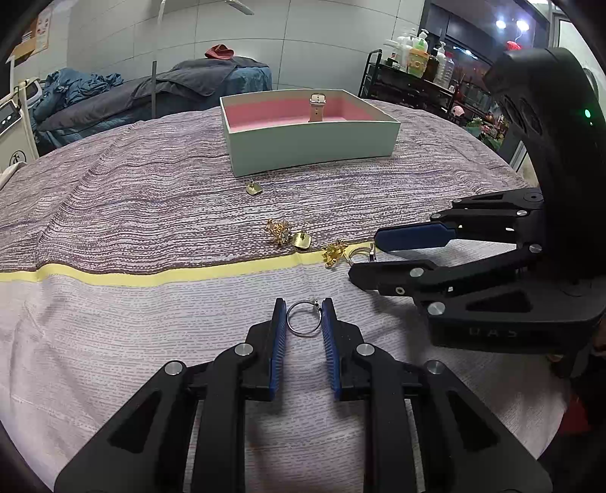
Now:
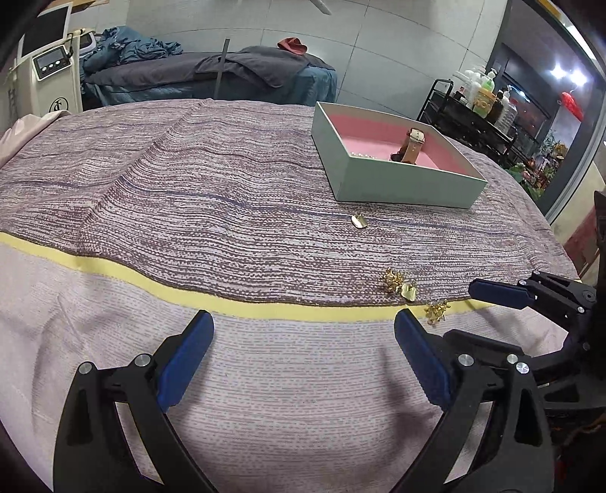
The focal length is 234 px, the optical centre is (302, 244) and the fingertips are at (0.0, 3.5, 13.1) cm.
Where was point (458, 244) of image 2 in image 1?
[371, 188]
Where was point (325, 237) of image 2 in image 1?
[218, 209]
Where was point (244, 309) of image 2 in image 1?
[145, 280]
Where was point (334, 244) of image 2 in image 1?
[226, 213]
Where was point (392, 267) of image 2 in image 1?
[283, 220]
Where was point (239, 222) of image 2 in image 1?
[149, 215]
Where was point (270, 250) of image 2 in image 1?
[169, 230]
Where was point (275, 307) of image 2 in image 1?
[168, 273]
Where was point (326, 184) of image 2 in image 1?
[228, 166]
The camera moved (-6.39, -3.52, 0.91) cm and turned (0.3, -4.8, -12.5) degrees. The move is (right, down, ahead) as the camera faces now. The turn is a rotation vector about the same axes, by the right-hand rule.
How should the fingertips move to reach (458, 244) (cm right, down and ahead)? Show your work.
In image 1: (371, 188)
Lens distortion: too large to triangulate
Estimated depth ~ 19.9 cm
Right of the camera ~ 15.8 cm
Down from the camera ~ 0.0 cm
Offset = (right, down, depth) - fingertips = (15.8, 0.0, 19.9) - (0.0, 3.5, 13.1) = (15.8, -3.5, 6.8) cm
Between the fingers? no
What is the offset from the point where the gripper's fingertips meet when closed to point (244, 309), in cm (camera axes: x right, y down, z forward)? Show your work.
In image 1: (145, 280)
Lens distortion: too large to triangulate
Estimated depth ~ 12.8 cm
Right of the camera ~ -3.3 cm
Down from the camera ~ 3.7 cm
Offset = (right, down, depth) - fingertips = (-3.3, 3.7, 12.8) - (0.0, 3.5, 13.1) = (-3.3, 0.2, -0.3) cm
Between the fingers? maybe
